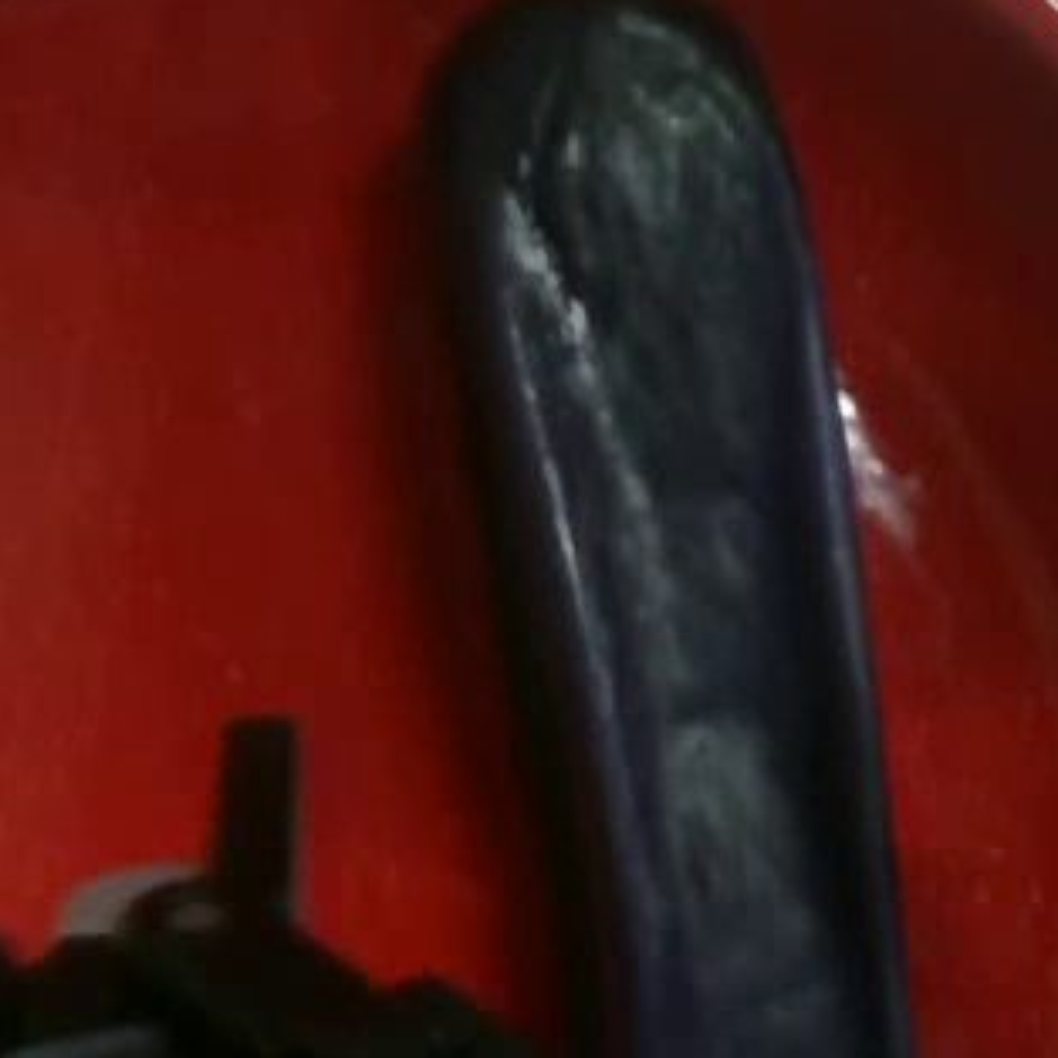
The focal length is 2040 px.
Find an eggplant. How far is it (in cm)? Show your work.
Pixel: (674, 556)
Edges: (498, 583), (854, 522)
Apparent size = sqrt((854 - 498)^2 + (583 - 522)^2) = 361 px
Actual size: about 3.9 cm
Distance = focal length * actual size / apparent size = 2040 * 3.9 / 361 = 22.0 cm
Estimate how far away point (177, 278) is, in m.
0.246
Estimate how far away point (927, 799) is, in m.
0.235
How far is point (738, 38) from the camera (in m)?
0.229
